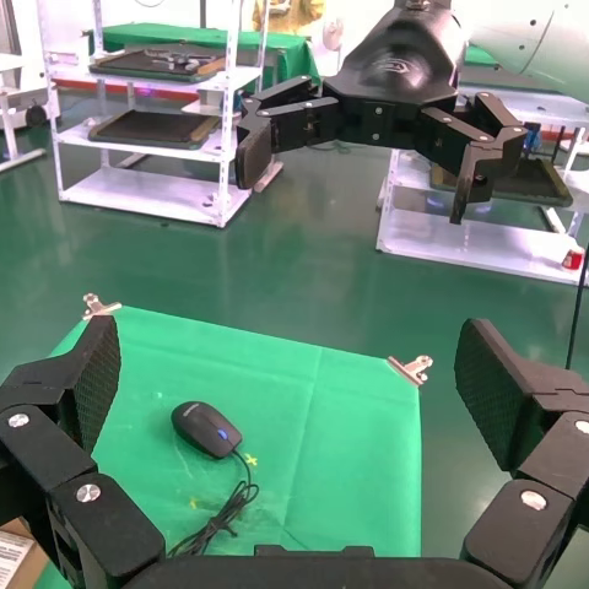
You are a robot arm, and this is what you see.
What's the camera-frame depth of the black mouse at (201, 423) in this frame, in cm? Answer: 60.7 cm.
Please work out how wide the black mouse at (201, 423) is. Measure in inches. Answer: 1.9 in.
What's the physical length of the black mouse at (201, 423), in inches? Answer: 3.1 in.
